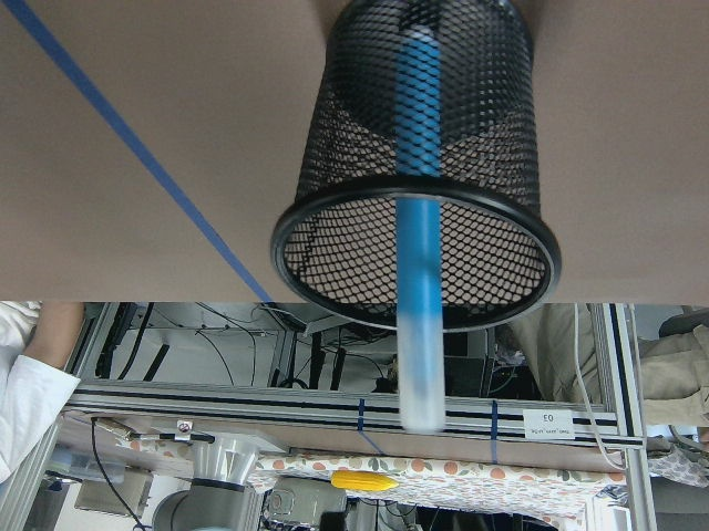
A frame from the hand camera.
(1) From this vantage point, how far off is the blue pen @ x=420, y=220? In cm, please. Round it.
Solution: 16 centimeters
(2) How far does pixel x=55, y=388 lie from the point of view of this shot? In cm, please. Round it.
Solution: 112 centimeters
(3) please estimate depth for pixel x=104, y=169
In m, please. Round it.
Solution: 0.31 meters
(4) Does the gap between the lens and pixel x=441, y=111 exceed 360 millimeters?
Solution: nope
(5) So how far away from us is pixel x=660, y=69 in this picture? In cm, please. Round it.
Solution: 21 centimeters
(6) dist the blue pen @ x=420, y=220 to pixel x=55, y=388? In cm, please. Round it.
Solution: 121 centimeters
